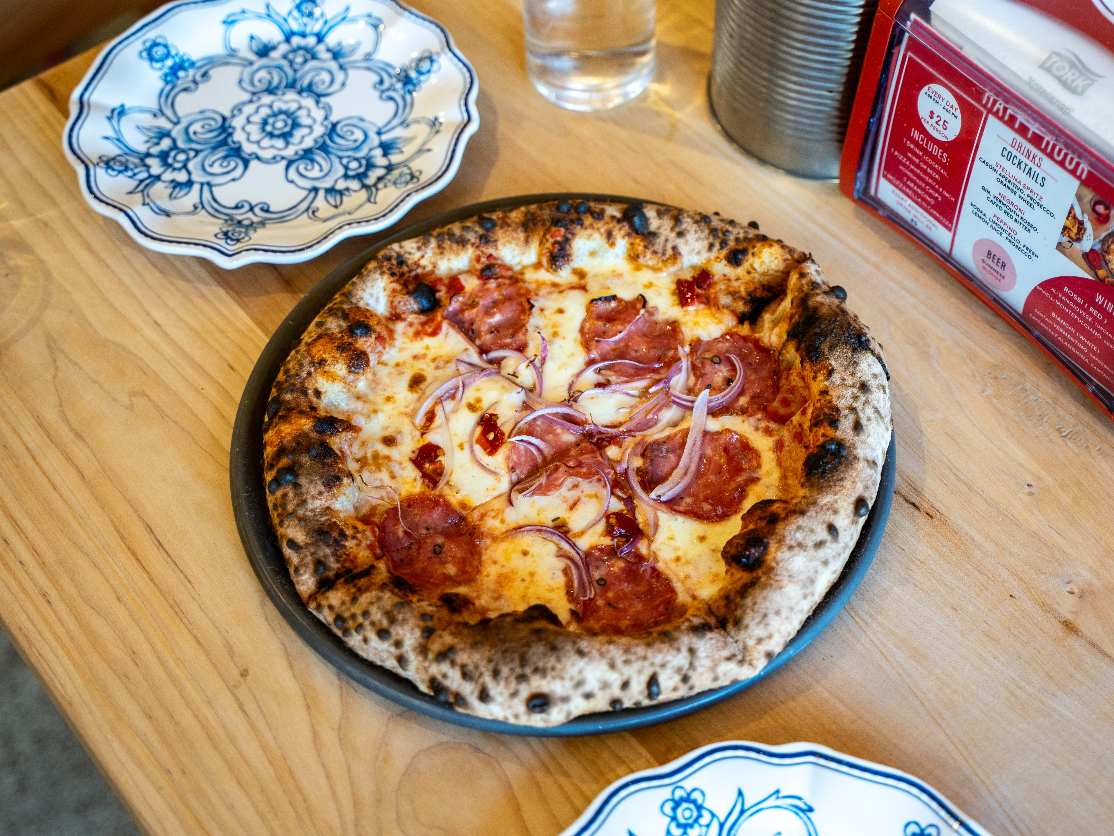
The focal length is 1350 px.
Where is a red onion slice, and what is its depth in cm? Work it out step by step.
Position in the image: (687, 456)
Edges: (667, 501), (707, 390)
Span in the image = sqrt((707 - 667)**2 + (501 - 390)**2) = 118 px
True span ~ 5.5 cm
Distance = focal length * true span / span in the image = 1350 * 5.5 / 118 = 62.9 cm
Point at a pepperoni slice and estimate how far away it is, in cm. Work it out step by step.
Position in the image: (711, 477)
Edges: (642, 467), (757, 478)
Span in the image = sqrt((757 - 642)**2 + (478 - 467)**2) = 116 px
True span ~ 5.4 cm
Distance = focal length * true span / span in the image = 1350 * 5.4 / 116 = 62.8 cm
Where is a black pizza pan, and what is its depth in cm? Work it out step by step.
Position in the image: (385, 679)
Edges: (234, 434), (791, 657)
Span in the image = sqrt((791 - 234)**2 + (657 - 434)**2) = 600 px
True span ~ 27.1 cm
Distance = focal length * true span / span in the image = 1350 * 27.1 / 600 = 61.0 cm
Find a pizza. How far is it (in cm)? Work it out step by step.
Position in the image: (574, 455)
Edges: (271, 508), (886, 406)
Span in the image = sqrt((886 - 271)**2 + (508 - 406)**2) = 623 px
True span ~ 29.2 cm
Distance = focal length * true span / span in the image = 1350 * 29.2 / 623 = 63.3 cm
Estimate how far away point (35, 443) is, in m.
0.700
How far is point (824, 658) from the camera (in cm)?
61.0
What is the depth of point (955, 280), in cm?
73.1
